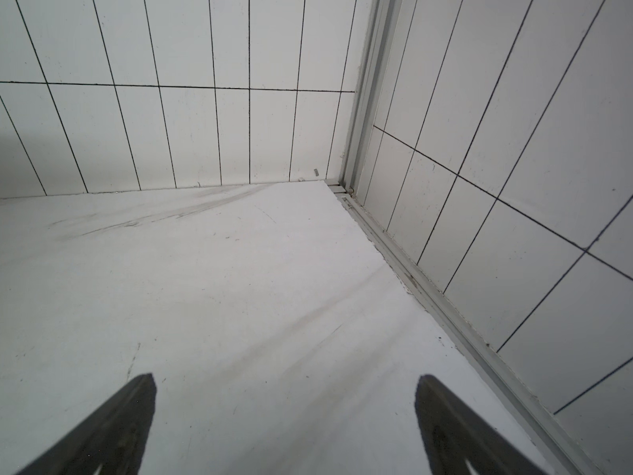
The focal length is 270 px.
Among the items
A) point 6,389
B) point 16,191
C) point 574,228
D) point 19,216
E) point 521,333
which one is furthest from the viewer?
point 16,191

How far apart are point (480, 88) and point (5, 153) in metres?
0.576

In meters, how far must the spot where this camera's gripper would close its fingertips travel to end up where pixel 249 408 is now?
0.118

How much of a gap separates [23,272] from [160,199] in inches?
7.04

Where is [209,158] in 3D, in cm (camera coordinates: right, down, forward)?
(-17.4, -11.9, 41.2)

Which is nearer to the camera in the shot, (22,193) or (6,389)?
(6,389)

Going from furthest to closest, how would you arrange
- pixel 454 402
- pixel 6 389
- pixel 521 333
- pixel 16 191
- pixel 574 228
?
pixel 16 191 → pixel 521 333 → pixel 574 228 → pixel 6 389 → pixel 454 402

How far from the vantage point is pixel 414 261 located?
1.289ft

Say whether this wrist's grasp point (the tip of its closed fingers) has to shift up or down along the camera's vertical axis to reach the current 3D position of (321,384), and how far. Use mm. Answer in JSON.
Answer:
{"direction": "down", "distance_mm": 56}

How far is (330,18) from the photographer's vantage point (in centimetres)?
38.2

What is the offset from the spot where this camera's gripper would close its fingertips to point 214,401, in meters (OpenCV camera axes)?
(-0.063, 0.060, 0.091)

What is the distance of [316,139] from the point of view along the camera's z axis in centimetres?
46.6

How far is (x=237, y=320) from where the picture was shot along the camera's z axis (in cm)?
24.0

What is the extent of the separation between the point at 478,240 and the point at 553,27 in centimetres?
17.3

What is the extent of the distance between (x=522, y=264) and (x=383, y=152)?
0.769 ft

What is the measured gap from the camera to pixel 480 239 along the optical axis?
304 mm

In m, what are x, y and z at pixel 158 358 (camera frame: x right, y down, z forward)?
(-0.127, 0.091, 0.200)

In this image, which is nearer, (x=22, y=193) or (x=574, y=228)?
(x=574, y=228)

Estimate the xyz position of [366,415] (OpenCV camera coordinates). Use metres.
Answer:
(0.035, 0.120, 0.198)

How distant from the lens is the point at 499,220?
11.17 inches

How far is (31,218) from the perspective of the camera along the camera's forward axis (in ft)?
1.009

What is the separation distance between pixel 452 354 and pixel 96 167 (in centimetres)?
49.5

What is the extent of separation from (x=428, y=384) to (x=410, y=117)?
13.98 inches

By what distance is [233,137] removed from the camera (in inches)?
16.15

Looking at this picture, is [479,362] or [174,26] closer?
[479,362]

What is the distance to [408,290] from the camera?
1.028 feet

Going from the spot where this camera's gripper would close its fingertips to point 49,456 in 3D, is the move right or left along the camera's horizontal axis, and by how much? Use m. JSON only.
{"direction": "left", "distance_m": 0.049}
